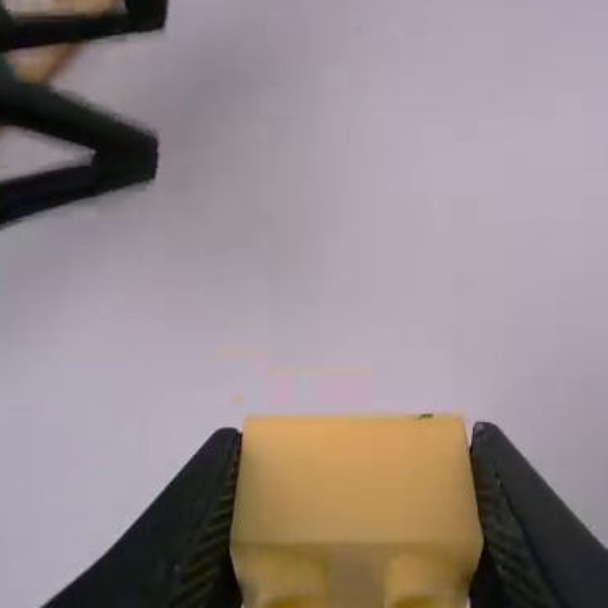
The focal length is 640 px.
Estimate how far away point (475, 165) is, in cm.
27.5
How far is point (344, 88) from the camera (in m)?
0.314
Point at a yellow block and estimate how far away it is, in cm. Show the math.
Pixel: (356, 509)
Endpoints: (235, 513), (476, 513)
Span in the image = 476 − 235 = 241 px
Real span ≈ 3.1 cm
Depth = focal length × real span / span in the image = 640 × 3.1 / 241 = 8.2 cm
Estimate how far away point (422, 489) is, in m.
0.083
